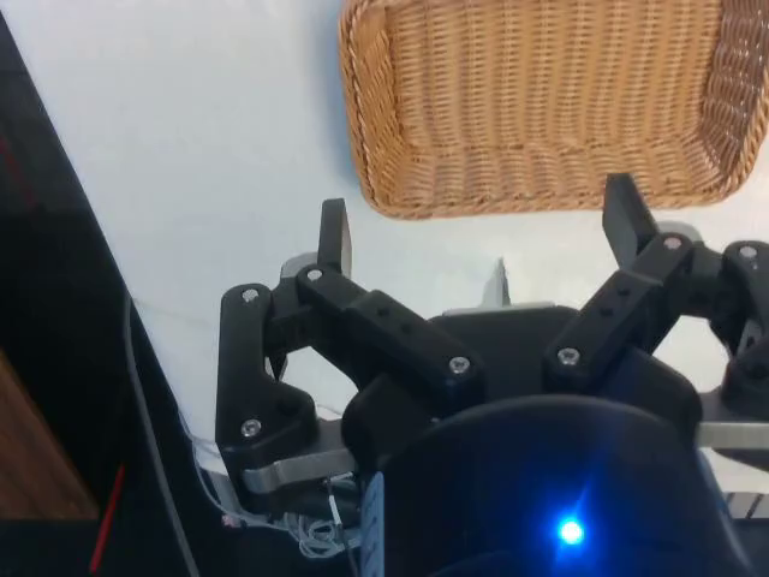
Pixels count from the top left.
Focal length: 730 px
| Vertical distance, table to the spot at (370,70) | 3.8 centimetres |
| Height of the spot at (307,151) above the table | 0.0 centimetres |
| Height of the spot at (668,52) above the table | 0.0 centimetres |
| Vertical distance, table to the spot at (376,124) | 3.8 centimetres |
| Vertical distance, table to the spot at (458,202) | 4.7 centimetres |
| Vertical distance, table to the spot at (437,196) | 4.1 centimetres |
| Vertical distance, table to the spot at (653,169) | 2.4 centimetres |
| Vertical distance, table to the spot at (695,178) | 3.5 centimetres |
